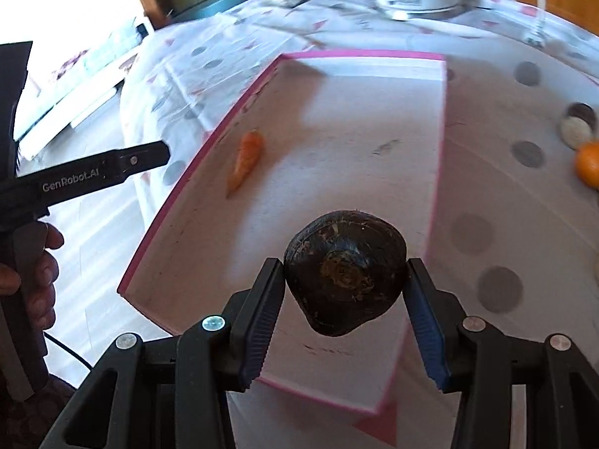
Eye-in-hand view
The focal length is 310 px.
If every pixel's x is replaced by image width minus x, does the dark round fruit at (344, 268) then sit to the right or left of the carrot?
Left

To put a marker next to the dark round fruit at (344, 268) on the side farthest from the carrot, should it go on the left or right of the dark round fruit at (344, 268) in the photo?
Right

